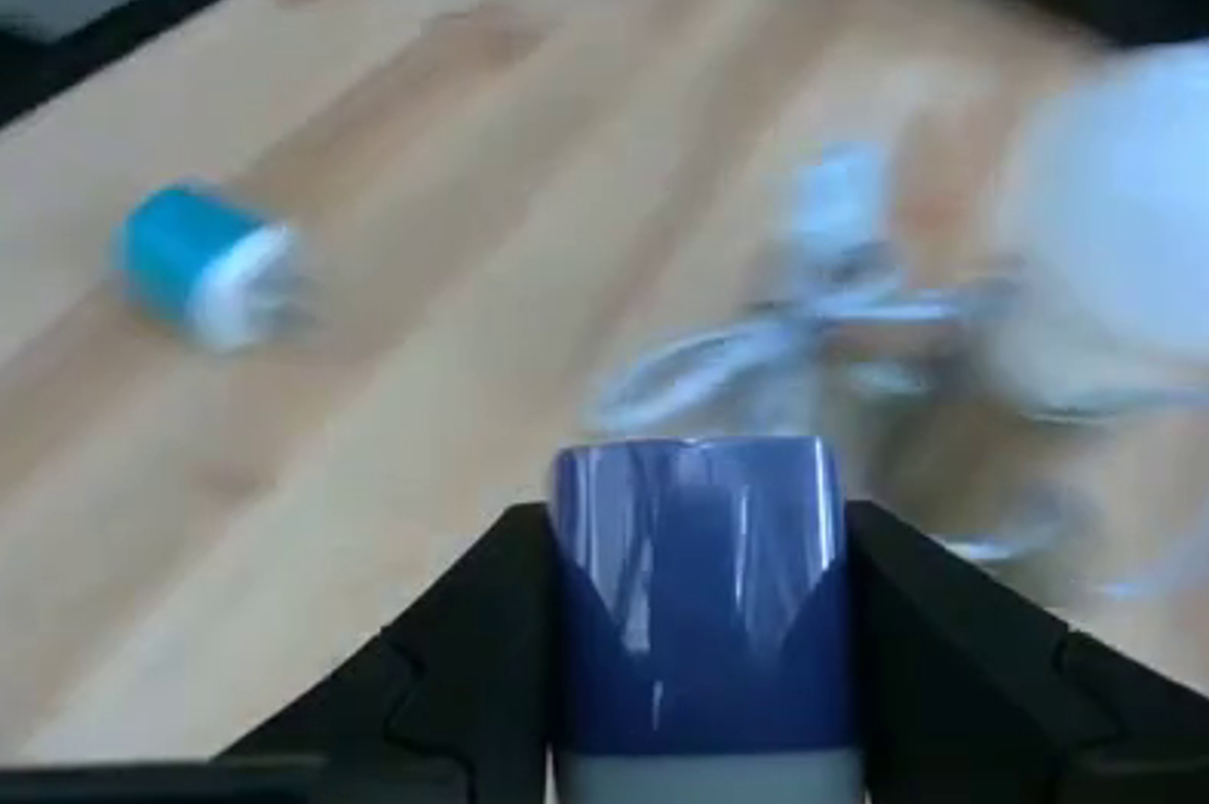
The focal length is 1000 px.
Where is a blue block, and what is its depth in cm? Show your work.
Location: (698, 612)
Edges: (564, 639), (849, 630)
Size in pixels = sqrt((849 - 564)**2 + (639 - 630)**2) = 285 px
True size ~ 2.5 cm
Depth = focal length * true size / size in pixels = 1000 * 2.5 / 285 = 8.8 cm
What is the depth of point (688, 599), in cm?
8.8
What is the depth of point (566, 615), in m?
0.091
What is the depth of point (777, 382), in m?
0.263
